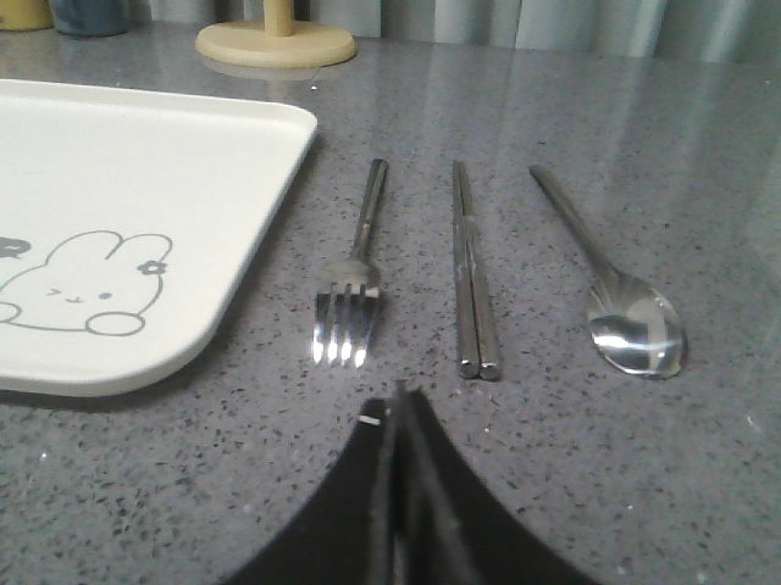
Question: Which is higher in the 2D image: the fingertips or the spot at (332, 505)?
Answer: the fingertips

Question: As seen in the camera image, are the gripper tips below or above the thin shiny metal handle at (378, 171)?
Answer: below

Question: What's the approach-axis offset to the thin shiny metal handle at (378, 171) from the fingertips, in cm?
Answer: 24.5 cm

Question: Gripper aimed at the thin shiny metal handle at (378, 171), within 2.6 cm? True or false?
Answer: true

